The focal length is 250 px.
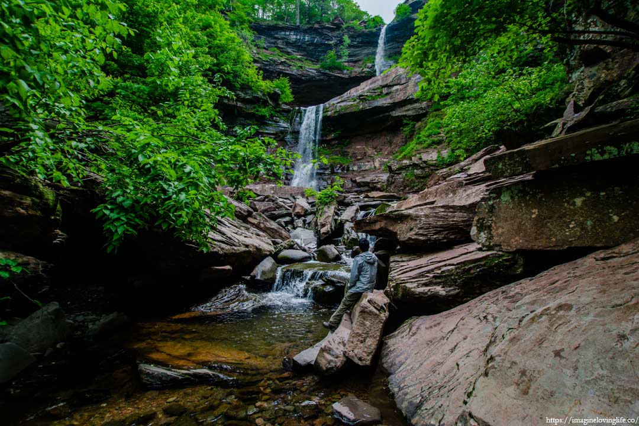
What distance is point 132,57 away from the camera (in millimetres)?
10523

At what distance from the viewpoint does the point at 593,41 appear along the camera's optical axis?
2.40 m

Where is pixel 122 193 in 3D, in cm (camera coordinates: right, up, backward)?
(-352, 34, -449)

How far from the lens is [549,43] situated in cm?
446

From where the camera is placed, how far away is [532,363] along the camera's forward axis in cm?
213

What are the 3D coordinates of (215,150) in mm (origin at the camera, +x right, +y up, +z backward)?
(-2011, 1202, -4828)

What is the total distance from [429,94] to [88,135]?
5549 mm

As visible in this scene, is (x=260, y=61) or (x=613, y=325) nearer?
(x=613, y=325)

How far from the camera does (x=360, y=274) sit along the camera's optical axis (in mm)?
5699

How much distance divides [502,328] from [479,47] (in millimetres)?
3489

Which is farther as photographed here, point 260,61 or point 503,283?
point 260,61

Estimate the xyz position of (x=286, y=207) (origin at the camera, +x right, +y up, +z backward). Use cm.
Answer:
(-255, 39, -1945)

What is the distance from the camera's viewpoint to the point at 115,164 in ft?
14.5

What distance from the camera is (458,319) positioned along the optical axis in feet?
12.2

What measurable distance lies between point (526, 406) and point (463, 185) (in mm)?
5019

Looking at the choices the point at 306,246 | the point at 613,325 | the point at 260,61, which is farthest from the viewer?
the point at 260,61

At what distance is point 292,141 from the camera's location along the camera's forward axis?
1230 inches

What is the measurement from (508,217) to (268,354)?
16.3ft

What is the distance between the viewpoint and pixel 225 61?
2038 centimetres

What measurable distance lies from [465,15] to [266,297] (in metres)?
8.76

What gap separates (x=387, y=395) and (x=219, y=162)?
4.73m

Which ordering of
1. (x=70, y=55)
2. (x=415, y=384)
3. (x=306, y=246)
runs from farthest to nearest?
(x=306, y=246)
(x=415, y=384)
(x=70, y=55)

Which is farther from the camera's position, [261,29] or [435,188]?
[261,29]
